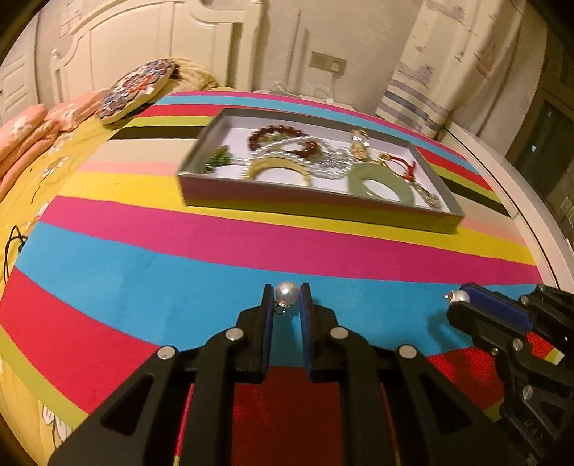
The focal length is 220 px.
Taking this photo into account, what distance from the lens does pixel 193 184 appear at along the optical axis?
0.162 meters

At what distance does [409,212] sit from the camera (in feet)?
0.604

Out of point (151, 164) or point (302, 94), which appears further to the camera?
point (302, 94)

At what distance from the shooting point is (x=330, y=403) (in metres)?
0.099

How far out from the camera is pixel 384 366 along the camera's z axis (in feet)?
0.211

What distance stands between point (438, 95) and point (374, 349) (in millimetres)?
863

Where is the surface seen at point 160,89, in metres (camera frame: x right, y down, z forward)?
(-0.474, -0.541, 0.613)

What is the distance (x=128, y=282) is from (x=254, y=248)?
9.8 cm

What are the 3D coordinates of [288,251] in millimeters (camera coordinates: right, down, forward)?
(1, 14, 166)

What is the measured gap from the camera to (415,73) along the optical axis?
581 millimetres

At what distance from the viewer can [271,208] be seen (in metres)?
0.185

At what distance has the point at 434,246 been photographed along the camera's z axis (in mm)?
198

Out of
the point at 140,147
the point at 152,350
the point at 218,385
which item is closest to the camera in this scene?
the point at 218,385

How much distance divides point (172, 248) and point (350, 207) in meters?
0.145

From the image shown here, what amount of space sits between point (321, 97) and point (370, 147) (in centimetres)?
88.0

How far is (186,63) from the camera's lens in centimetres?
74.0

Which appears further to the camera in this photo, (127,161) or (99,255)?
(127,161)
